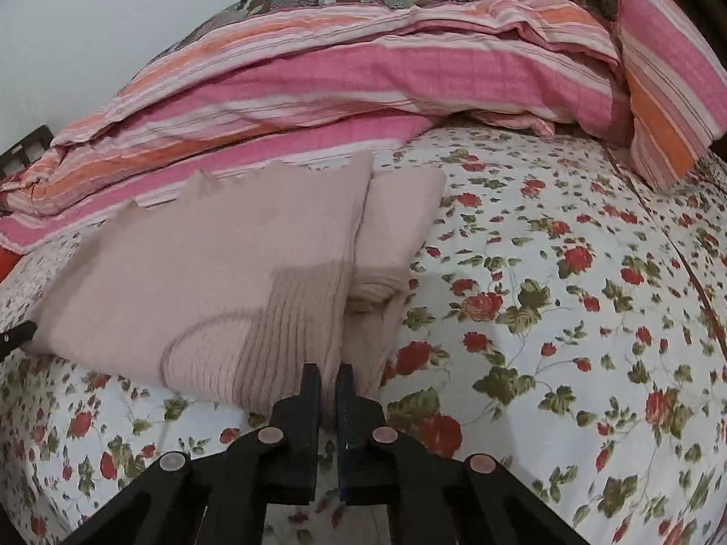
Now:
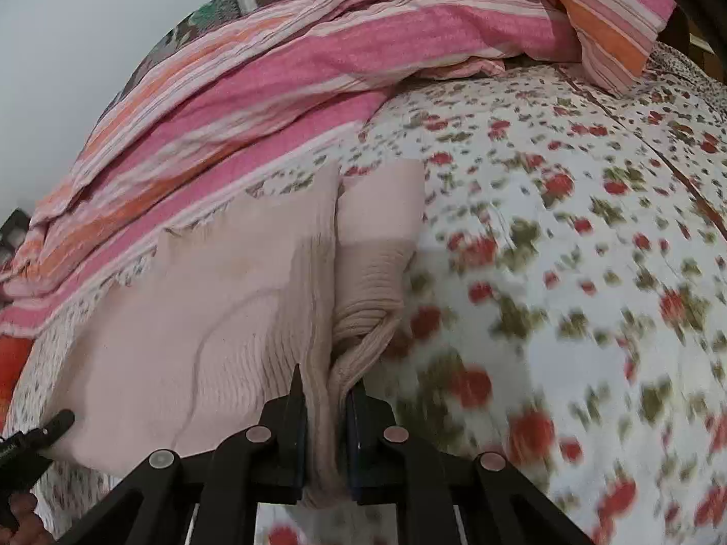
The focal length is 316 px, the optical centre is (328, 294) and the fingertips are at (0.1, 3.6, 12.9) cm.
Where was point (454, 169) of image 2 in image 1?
[479, 214]
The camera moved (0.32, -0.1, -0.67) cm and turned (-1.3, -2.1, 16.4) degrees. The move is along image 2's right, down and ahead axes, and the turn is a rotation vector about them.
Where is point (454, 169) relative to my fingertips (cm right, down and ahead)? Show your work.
In image 1: (479, 214)
Lens distortion: too large to triangulate
Depth ≈ 21.2 cm
Right of the camera ≈ 9.6 cm
Down from the camera ≈ -9.4 cm
From the fingertips = (right, down, depth) - fingertips = (9.6, -9.4, 21.2) - (0.1, 3.6, 12.9) = (9.5, -13.0, 8.3) cm
Between the fingers? no
